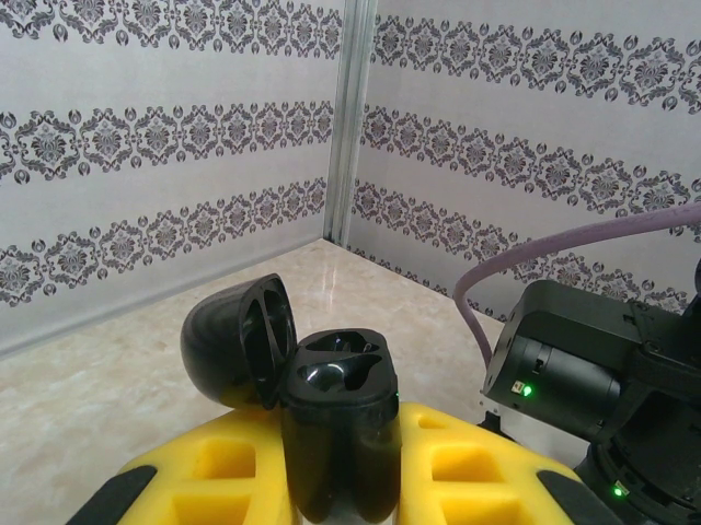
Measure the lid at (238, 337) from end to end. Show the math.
Real size ~ 2.1 cm
Opposite edges: (224, 290), (258, 403)
Apparent size = sqrt((258 - 224)**2 + (403 - 290)**2) = 118 px
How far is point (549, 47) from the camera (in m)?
0.535
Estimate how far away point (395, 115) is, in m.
0.705
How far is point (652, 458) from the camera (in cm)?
20.8
